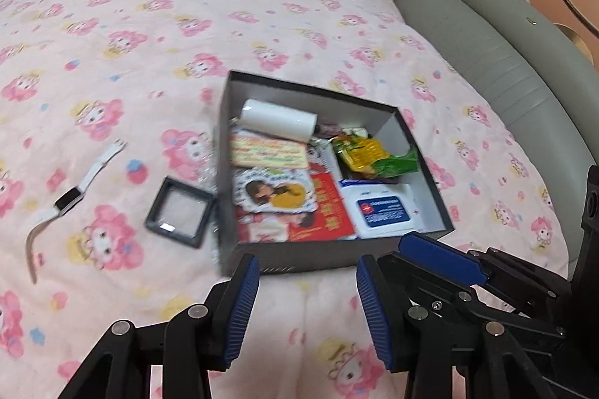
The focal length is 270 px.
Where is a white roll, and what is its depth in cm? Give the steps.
Pixel: (279, 122)
Edge pixels: (241, 111), (314, 130)
Span in pixels = sqrt((314 - 241)^2 + (130 - 111)^2) = 75 px
Real span ≈ 10.3 cm
Depth = focal length * real span / span in pixels = 270 * 10.3 / 75 = 37.1 cm
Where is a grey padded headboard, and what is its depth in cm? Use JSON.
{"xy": [504, 52], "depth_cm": 66.8}
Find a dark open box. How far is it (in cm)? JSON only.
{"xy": [329, 258], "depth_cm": 29.7}
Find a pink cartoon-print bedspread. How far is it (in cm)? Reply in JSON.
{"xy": [132, 39], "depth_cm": 39.5}
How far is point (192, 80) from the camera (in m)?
0.403
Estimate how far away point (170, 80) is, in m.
0.385
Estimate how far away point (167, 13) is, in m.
0.470
